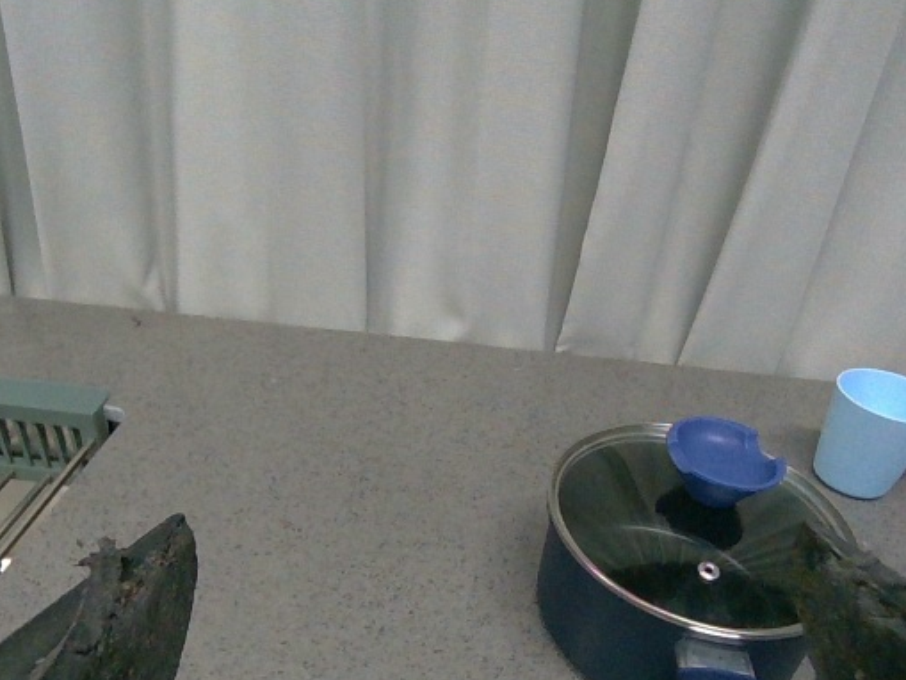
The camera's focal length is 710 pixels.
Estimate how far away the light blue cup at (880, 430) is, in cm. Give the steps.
Actual size ~ 10.2 cm
Opposite edges: (860, 497), (898, 374)
Apparent size = sqrt((898 - 860)**2 + (497 - 374)**2) = 129 px
Distance = focal length * actual size / apparent size = 710 * 10.2 / 129 = 56.1 cm
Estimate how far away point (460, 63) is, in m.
0.596
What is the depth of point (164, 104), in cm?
64.8
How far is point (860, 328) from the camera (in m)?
0.687
